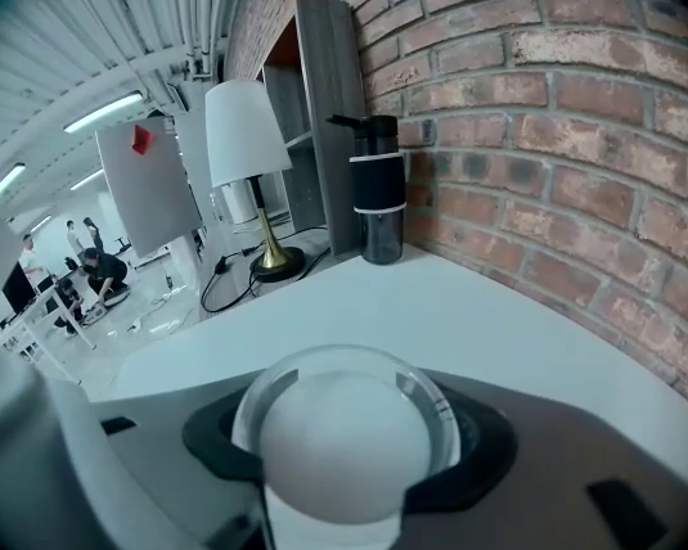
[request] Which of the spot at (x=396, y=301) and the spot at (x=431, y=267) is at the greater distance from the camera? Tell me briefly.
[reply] the spot at (x=431, y=267)
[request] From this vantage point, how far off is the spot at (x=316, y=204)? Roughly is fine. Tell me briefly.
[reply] Approximately 25 inches.
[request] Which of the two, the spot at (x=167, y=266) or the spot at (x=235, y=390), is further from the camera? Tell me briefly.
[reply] Probably the spot at (x=167, y=266).
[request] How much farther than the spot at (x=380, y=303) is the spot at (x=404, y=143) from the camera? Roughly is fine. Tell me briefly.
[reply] Looks like 2 inches.
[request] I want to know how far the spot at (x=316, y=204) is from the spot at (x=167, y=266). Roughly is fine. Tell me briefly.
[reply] About 138 inches.
